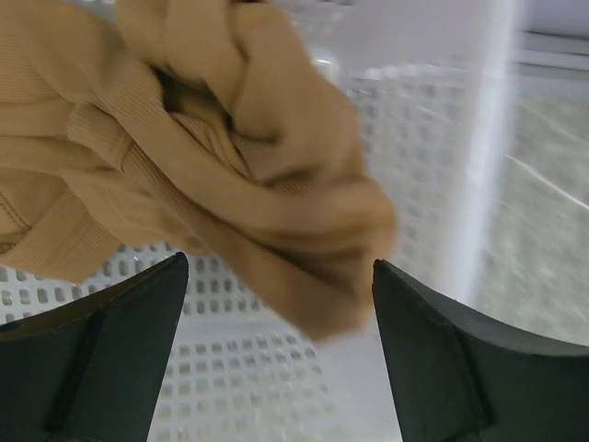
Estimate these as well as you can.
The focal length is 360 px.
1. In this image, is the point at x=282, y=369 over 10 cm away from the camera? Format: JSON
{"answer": true}
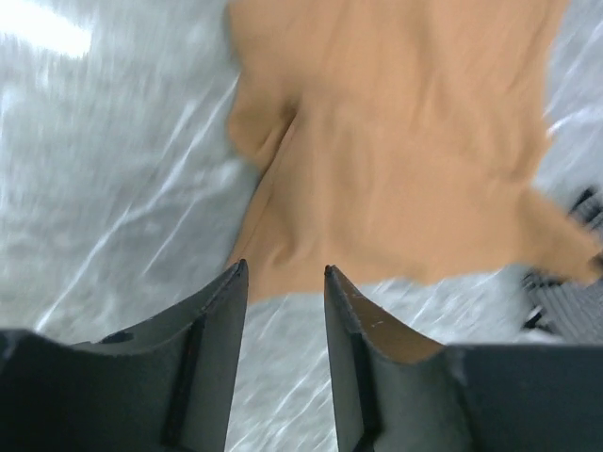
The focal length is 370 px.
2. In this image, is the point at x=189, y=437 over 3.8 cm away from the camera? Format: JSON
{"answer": true}
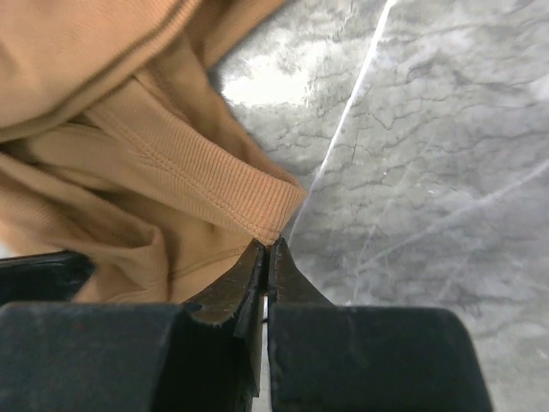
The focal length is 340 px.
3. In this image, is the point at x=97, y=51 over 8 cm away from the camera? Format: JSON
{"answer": true}
